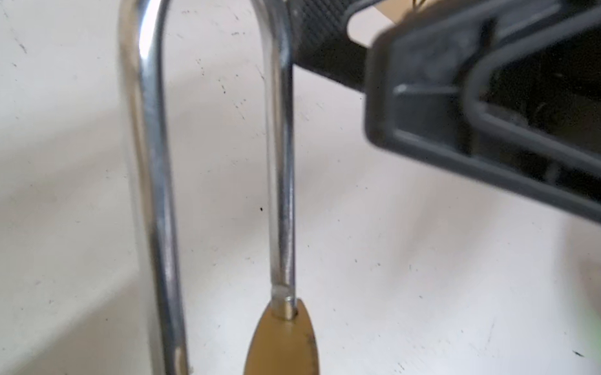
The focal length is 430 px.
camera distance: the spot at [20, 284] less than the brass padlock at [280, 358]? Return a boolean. false
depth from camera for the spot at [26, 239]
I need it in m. 0.195 m.
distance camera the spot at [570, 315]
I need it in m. 0.343 m from the camera.
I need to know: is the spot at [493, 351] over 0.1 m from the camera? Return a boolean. true
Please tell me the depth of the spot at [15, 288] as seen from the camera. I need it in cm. Close to 18.1 cm.
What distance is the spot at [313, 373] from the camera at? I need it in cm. 9.5 cm from the camera.
